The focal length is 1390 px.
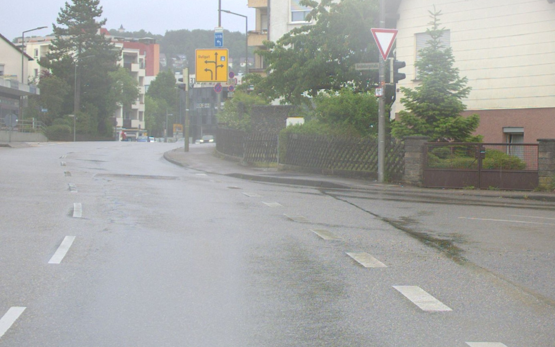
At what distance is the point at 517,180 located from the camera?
29552mm

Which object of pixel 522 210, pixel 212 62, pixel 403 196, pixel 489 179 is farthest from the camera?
pixel 212 62

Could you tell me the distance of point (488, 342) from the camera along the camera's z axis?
9.75m

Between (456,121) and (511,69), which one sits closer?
(456,121)

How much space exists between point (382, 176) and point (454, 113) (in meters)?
2.19

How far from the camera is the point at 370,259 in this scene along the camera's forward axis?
14.9 meters

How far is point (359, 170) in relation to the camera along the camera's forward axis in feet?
109

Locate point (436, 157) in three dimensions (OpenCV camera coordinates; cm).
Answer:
(356, -35, 3097)

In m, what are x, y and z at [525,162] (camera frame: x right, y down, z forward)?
(5.69, -0.24, 31.72)

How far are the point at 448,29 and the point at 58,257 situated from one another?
19436mm

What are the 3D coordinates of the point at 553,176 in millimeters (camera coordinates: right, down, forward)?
(5759, 52, 28813)

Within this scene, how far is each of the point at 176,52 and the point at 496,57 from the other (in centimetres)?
2905

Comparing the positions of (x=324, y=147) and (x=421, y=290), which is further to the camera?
(x=324, y=147)

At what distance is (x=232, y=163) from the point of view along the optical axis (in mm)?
39539

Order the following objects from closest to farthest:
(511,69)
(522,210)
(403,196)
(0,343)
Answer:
1. (0,343)
2. (522,210)
3. (403,196)
4. (511,69)

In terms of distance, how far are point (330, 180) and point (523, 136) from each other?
600 centimetres

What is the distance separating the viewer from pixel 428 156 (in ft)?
102

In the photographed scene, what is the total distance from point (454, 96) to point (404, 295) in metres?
20.3

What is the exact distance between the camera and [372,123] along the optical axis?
1431 inches

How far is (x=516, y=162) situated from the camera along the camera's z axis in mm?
31642

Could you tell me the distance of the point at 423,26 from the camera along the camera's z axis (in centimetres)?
3812

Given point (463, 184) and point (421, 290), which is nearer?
point (421, 290)

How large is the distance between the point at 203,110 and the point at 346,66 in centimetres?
2086
